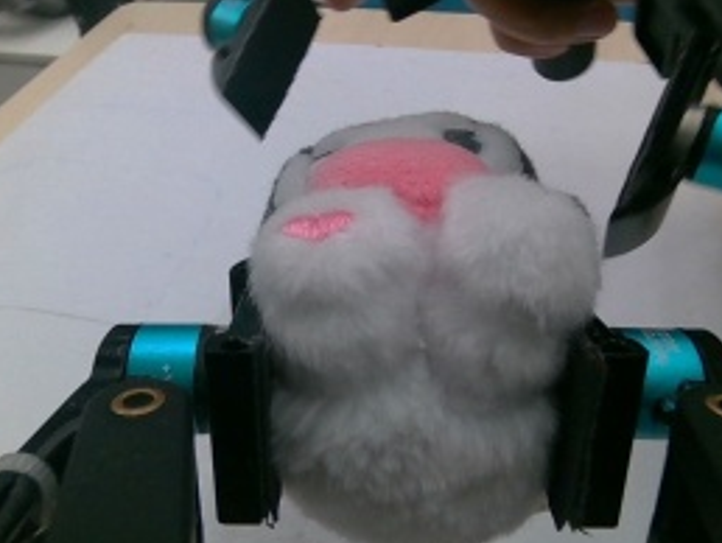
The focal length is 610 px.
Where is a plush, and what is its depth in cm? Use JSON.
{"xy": [423, 264], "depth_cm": 7.6}
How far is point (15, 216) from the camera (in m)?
0.40
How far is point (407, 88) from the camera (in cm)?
46.8
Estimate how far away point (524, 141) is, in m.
0.41
